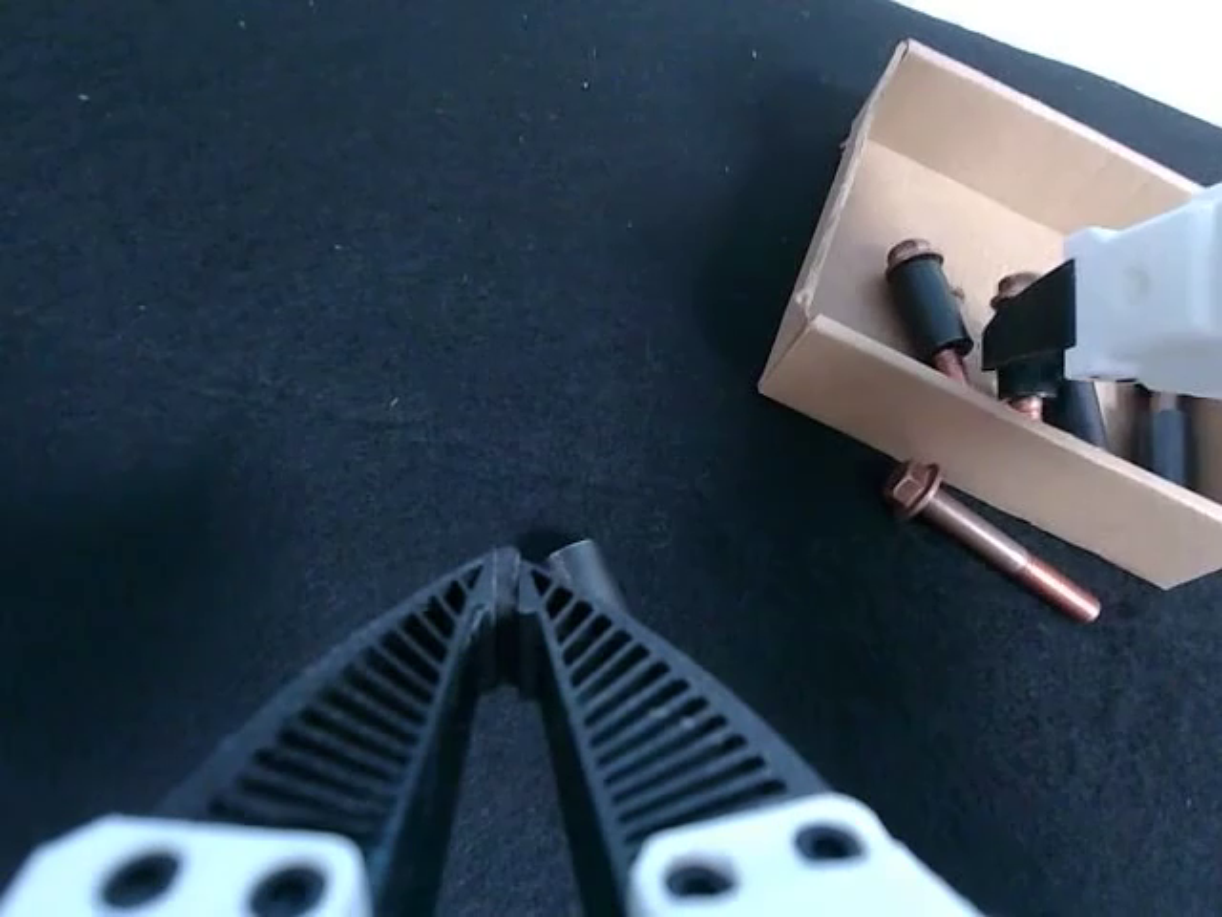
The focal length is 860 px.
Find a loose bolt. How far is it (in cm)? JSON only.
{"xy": [991, 554], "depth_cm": 26.1}
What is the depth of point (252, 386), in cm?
23.8
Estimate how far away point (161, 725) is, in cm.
19.7
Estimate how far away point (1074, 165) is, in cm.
31.1
